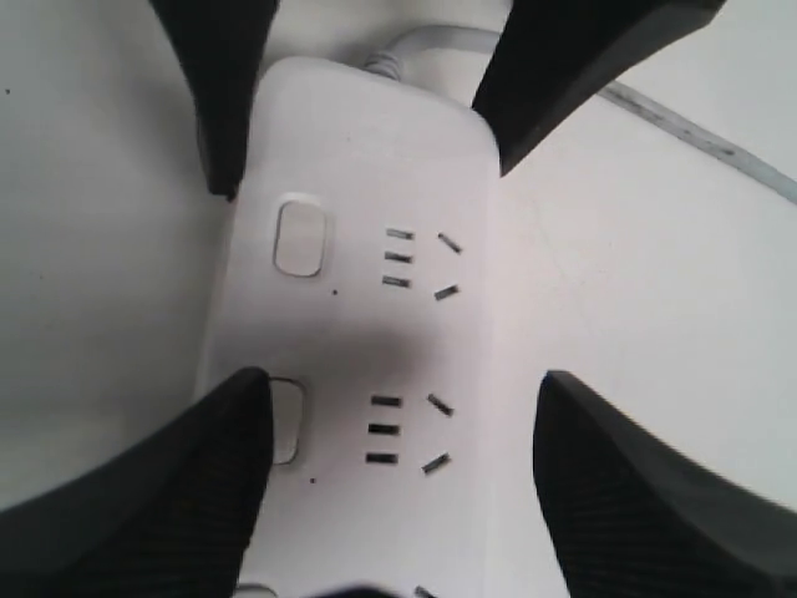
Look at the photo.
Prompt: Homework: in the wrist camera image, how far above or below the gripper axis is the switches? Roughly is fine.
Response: Up 3 cm.

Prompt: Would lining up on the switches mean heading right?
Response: No.

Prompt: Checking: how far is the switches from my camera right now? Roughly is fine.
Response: 14 cm.

